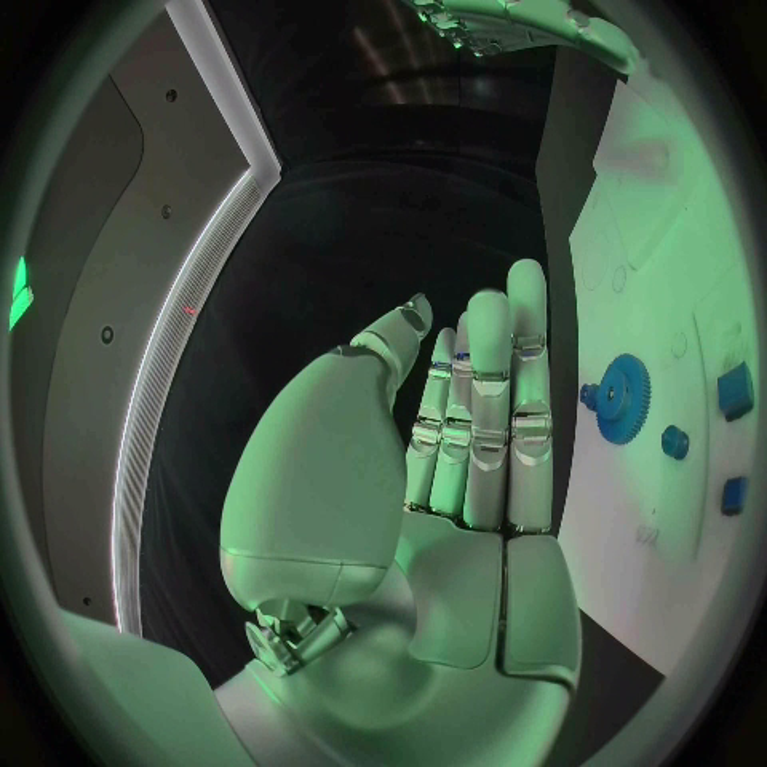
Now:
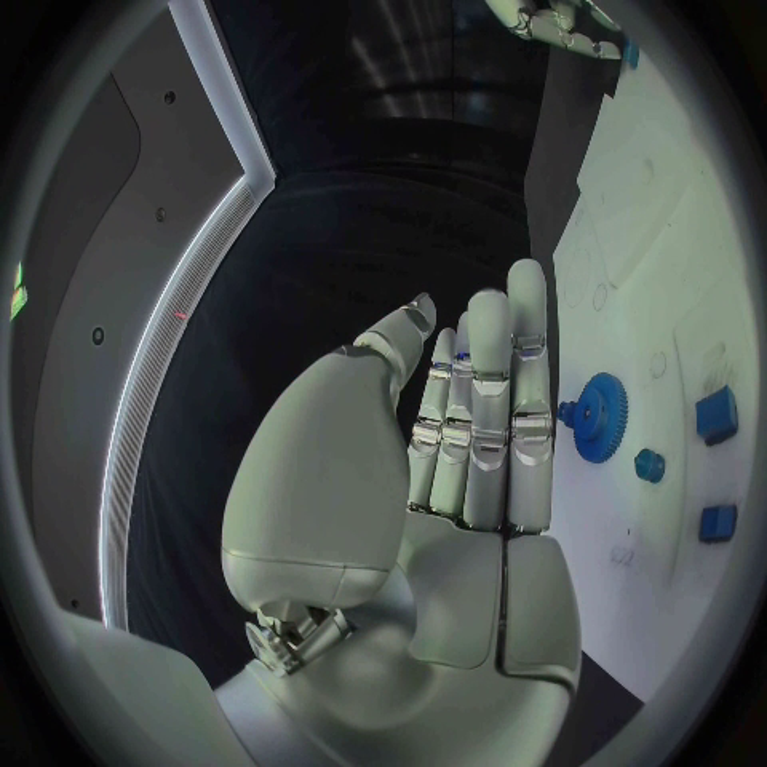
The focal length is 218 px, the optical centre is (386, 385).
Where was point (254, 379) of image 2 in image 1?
[265, 370]
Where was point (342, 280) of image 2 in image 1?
[352, 268]
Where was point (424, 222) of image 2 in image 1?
[433, 209]
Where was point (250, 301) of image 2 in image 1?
[258, 293]
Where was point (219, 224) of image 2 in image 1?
[226, 218]
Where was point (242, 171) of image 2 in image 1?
[247, 165]
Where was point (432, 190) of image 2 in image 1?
[440, 177]
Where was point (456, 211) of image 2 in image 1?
[465, 197]
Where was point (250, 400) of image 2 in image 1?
[261, 391]
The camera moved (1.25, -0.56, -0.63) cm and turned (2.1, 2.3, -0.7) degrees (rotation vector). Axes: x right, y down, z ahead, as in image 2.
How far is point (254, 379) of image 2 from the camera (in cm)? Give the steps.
In image 1: (265, 370)
Lens distortion: too large to triangulate
Depth by eye ≈ 78.8 cm
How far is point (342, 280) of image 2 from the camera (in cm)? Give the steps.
In image 1: (352, 268)
Lens distortion: too large to triangulate
Depth by eye ≈ 82.8 cm
